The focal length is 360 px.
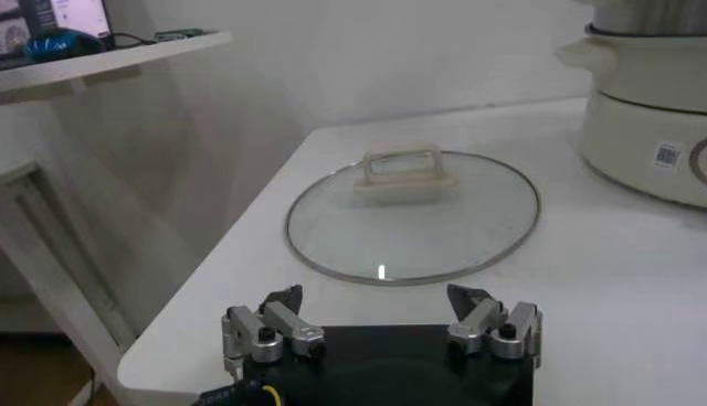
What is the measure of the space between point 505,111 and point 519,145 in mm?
157

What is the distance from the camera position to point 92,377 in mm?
1158

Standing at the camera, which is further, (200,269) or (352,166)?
(352,166)

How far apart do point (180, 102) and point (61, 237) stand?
2.010 ft

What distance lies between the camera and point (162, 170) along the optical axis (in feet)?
2.910

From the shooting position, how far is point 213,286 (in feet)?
1.136

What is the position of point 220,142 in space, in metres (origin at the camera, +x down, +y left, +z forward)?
(-0.145, 0.312, 0.826)

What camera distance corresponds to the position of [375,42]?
672mm

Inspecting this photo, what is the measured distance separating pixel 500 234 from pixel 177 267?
979 mm

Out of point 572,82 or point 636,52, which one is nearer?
point 636,52

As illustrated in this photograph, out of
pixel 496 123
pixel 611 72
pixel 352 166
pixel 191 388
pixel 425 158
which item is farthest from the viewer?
pixel 496 123

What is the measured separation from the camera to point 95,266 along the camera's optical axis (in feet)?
3.629

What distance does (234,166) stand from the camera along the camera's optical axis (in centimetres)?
85.0

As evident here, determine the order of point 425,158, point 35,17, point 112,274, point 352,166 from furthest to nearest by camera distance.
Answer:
point 112,274
point 35,17
point 352,166
point 425,158

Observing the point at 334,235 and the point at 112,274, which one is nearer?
the point at 334,235

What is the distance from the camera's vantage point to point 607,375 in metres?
0.211

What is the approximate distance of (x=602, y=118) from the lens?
37.9 cm

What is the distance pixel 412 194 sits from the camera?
43.7 cm

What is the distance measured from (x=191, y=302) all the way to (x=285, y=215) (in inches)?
6.04

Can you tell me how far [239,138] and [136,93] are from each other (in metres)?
0.247

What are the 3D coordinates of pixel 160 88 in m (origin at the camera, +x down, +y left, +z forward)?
(-0.256, 0.427, 0.784)

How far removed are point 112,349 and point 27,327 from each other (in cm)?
75.7

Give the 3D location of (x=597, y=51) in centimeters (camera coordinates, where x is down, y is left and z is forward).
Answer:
(-15.3, -23.6, 35.3)
